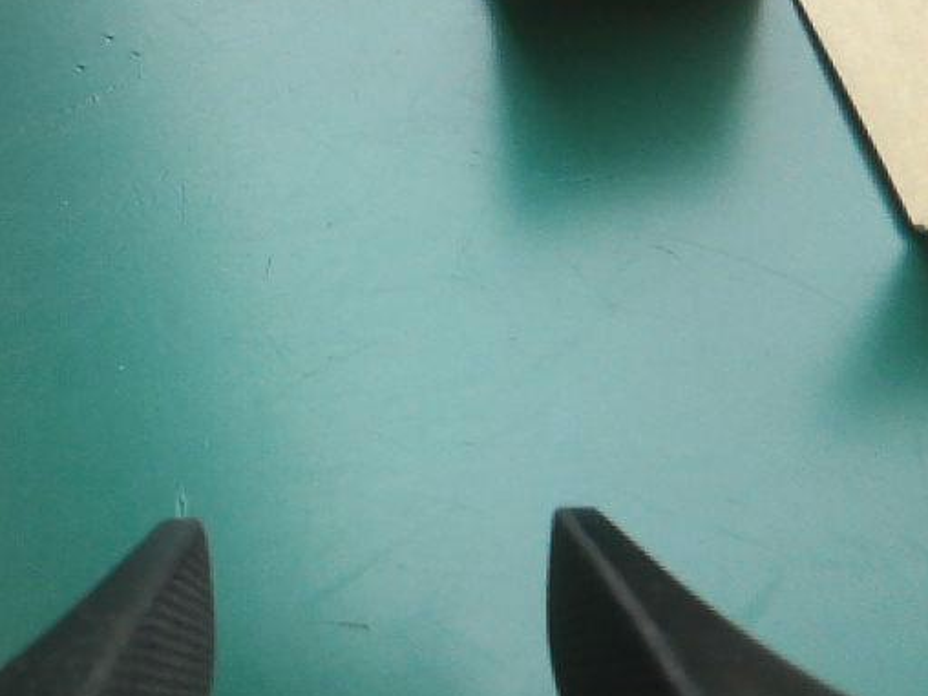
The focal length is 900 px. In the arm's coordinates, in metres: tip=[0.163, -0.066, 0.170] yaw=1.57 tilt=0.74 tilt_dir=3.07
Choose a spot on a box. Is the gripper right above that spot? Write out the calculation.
Box: pixel (890, 57)
Going straight down, the gripper lands at: (353, 633)
Offset right in the picture ≈ 0.169 m
Offset up in the picture ≈ 0.167 m
Picture right, in the arm's axes = (cos(yaw), sin(yaw)) = (cos(1.57), sin(1.57)) = (0.001, 1.000)
Picture up, in the arm's axes = (-sin(yaw), cos(yaw)) = (-1.000, 0.001)
Move = offset right * picture right + offset up * picture up = 0.169 * (0.001, 1.000) + 0.167 * (-1.000, 0.001) = (-0.167, 0.169) m
Target = tip + move = (0.163, -0.066) + (-0.167, 0.169) = (-0.004, 0.103) m
Distance to move = sqrt((-0.167)^2 + 0.169^2) = 0.238 m
Lined up (within 0.02 m)? 0.238 >= 0.02, so no
